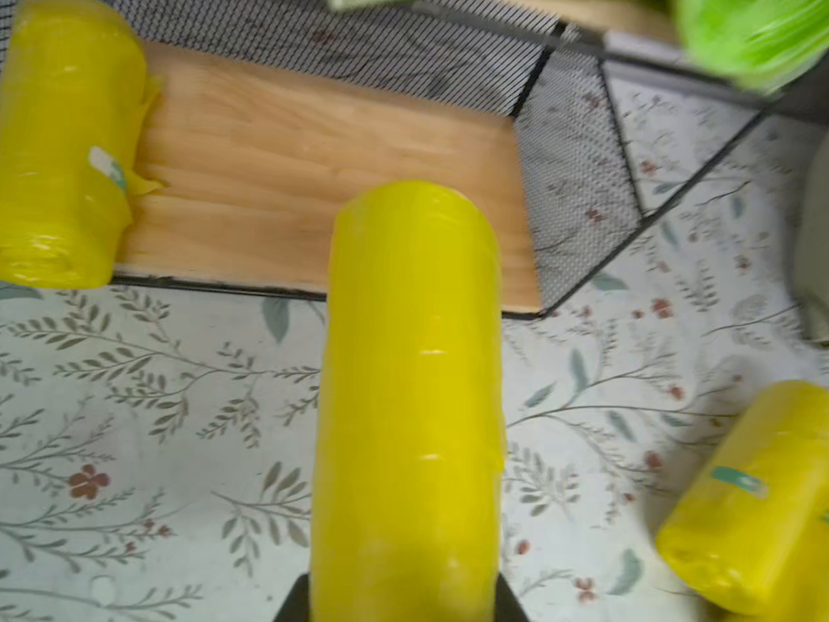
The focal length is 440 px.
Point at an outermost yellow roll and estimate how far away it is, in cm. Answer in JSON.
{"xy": [728, 537], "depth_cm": 21.5}
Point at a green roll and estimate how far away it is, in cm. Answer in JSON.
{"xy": [762, 15], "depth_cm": 11.3}
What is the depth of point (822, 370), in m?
0.326
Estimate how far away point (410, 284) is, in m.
0.084
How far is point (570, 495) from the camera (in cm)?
24.0
